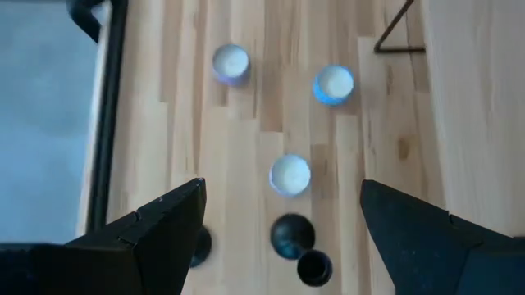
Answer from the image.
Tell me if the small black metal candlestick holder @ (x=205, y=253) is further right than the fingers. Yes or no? no
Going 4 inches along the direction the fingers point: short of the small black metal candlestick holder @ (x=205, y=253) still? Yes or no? yes
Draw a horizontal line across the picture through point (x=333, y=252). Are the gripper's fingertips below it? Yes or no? no
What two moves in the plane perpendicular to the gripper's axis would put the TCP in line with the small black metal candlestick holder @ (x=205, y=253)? left 3.9 inches, down 9.1 inches
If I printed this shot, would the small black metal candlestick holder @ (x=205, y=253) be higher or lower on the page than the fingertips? lower
